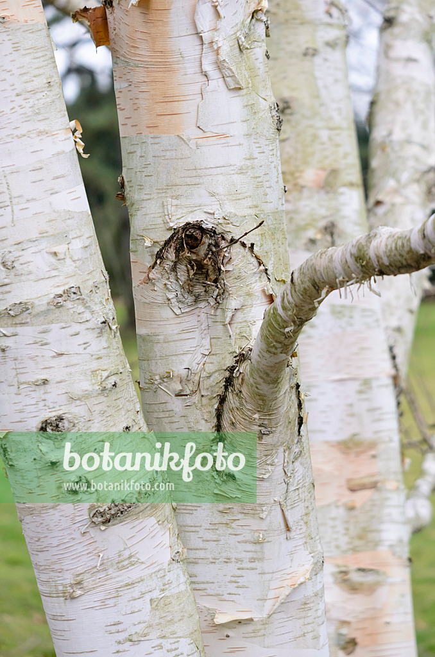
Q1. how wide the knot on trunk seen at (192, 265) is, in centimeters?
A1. Maybe 8.6 cm.

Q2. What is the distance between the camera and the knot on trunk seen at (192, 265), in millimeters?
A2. Close to 772 mm.

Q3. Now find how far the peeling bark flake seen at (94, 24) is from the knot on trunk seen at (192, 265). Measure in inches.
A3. Estimated: 11.2 in.

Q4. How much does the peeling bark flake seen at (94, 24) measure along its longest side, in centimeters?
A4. Maybe 4.8 cm.

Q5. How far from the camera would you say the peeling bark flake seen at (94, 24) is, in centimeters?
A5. Roughly 84.2 cm.

